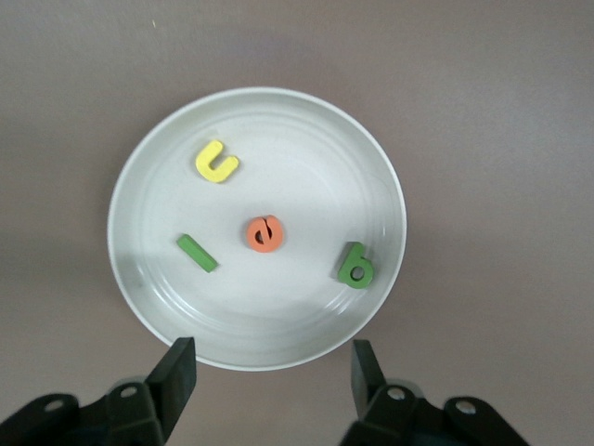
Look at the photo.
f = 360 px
Operator: At which pixel can you see a beige plate, and how far away, in mm?
Robot: column 257, row 111, 230 mm
Operator: Camera distance of the spot at column 380, row 268? [mm] A rough figure will do.
Robot: 269
Operator: I need to know if the spot at column 293, row 327 is closer than 500 mm to the camera.
Robot: Yes.
